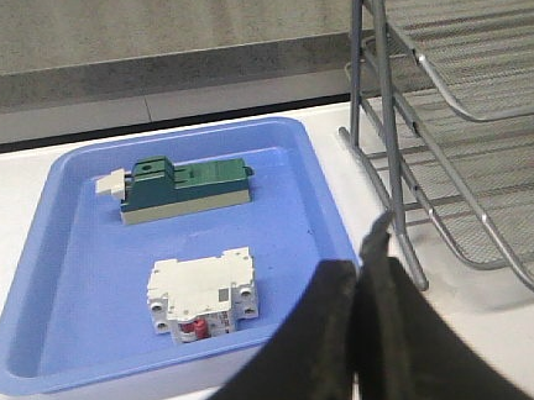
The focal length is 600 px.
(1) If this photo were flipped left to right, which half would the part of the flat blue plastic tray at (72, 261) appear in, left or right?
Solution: right
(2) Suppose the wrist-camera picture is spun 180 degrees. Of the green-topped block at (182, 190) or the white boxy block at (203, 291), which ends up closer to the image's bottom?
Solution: the green-topped block
